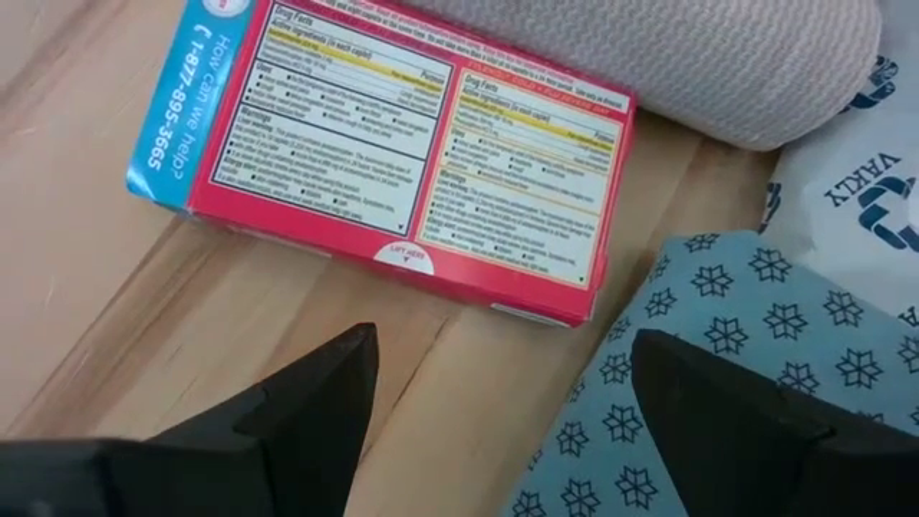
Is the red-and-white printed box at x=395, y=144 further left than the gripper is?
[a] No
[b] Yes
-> b
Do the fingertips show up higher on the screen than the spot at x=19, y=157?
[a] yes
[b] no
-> b
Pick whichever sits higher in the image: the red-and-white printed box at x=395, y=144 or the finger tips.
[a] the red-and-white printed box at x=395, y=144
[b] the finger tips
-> a
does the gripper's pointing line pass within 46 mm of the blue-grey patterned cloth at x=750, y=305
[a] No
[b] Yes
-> a
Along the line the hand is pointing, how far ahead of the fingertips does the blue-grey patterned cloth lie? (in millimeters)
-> 16 mm
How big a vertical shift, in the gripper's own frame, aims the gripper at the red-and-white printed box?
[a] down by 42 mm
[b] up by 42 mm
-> b
